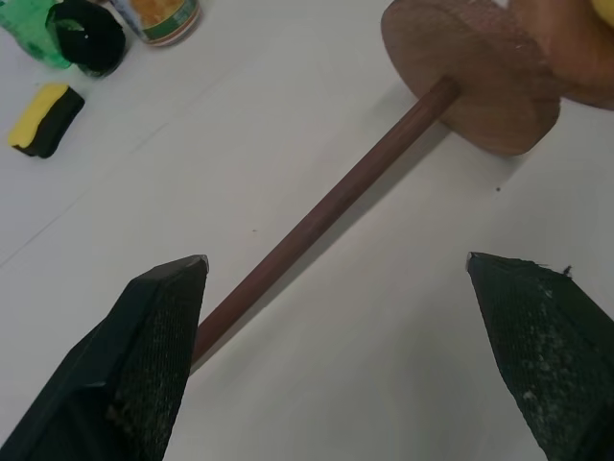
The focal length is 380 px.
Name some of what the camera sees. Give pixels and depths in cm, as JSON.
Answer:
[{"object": "rod", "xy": [327, 206], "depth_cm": 18.8}]

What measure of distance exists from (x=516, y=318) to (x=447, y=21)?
11.7 centimetres

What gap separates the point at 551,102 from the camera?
0.461 feet

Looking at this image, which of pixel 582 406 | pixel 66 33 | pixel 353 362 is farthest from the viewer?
pixel 66 33

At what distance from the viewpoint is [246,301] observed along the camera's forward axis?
7.36 inches

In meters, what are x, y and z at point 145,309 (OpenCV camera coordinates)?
(-0.029, 0.014, 0.067)

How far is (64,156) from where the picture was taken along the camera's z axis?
0.335 meters

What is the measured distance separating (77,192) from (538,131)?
1.060 feet

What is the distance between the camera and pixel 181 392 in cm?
8.1

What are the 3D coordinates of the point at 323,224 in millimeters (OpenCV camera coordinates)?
(8, -4, 189)

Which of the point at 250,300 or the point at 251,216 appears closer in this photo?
the point at 250,300

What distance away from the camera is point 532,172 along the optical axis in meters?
0.182

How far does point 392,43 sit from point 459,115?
4.9 cm

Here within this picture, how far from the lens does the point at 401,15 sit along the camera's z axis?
0.531 feet

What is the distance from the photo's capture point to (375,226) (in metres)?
0.200

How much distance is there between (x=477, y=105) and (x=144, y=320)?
0.546 feet

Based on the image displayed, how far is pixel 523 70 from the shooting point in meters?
0.134

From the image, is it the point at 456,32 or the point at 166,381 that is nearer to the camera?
the point at 166,381
